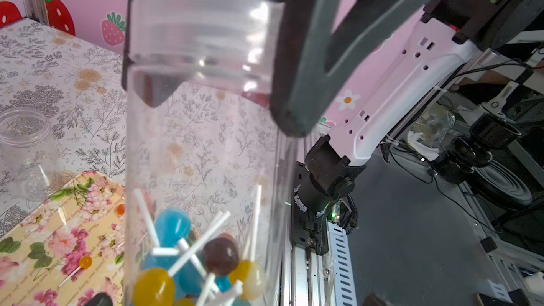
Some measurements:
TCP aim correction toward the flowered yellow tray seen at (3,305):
26.2 centimetres left, 17.6 centimetres down
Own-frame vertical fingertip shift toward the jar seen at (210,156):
up
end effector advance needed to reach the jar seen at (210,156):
0.5 centimetres
